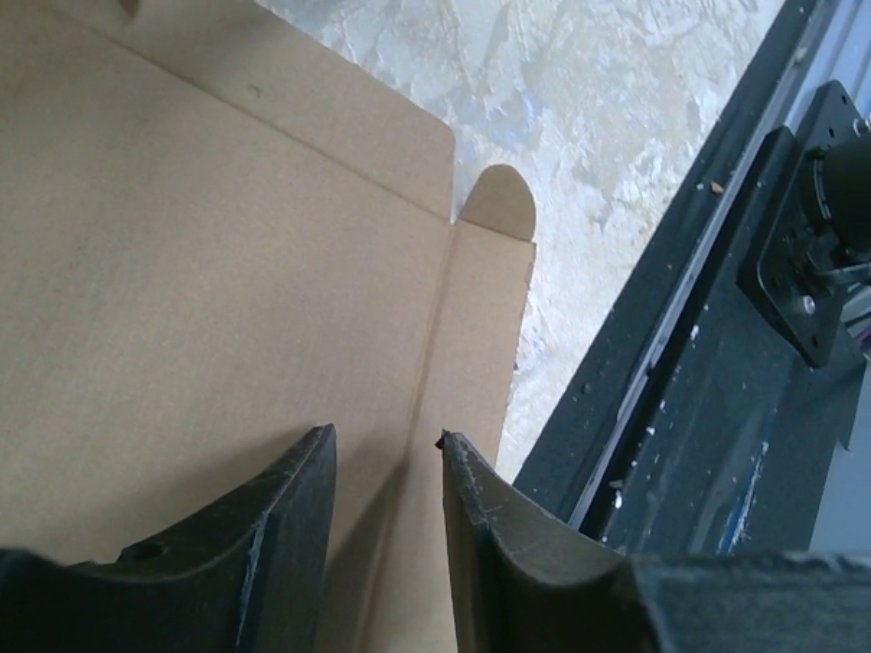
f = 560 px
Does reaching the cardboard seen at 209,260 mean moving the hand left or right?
Relative to my fingers, the cardboard is on my left.
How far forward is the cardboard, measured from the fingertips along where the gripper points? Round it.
Moving straight along its axis, the tool tip reaches the level of the cardboard after 0.03 meters.
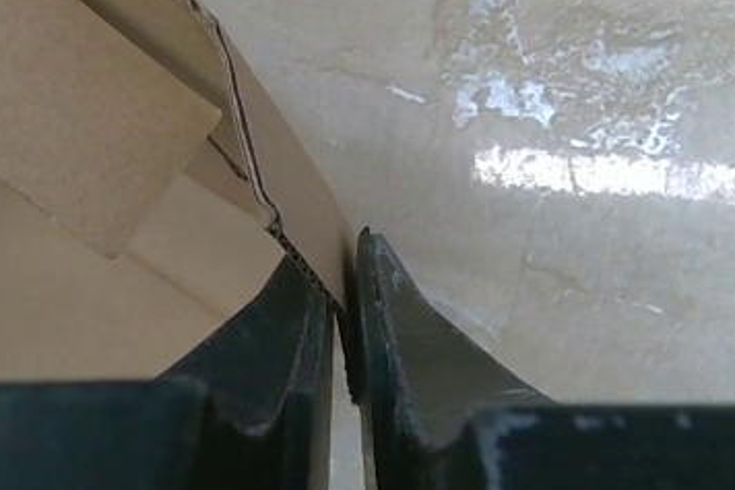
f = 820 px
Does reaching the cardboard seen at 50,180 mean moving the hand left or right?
Relative to my fingers, the cardboard seen at 50,180 is on my left.
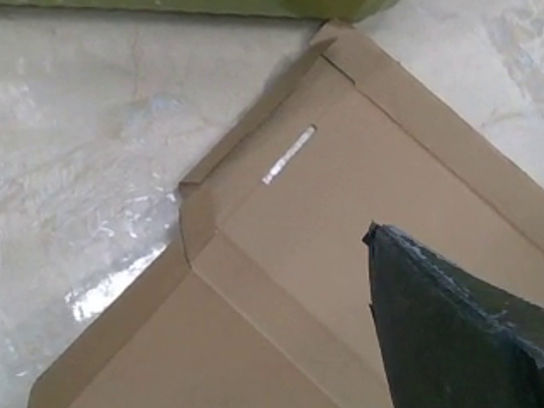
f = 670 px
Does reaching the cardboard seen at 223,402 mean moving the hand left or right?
Relative to my fingers, the cardboard seen at 223,402 is on my right.
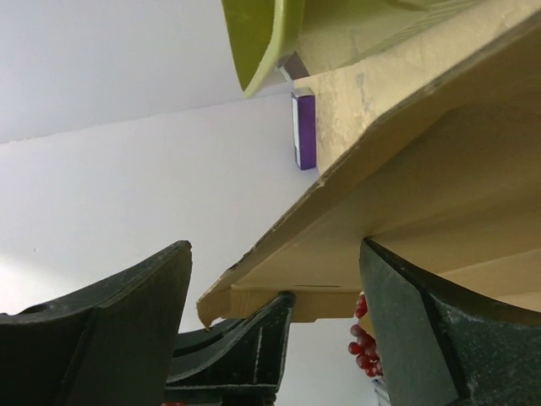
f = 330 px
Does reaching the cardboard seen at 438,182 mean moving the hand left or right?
Relative to my fingers, the cardboard is on my right.
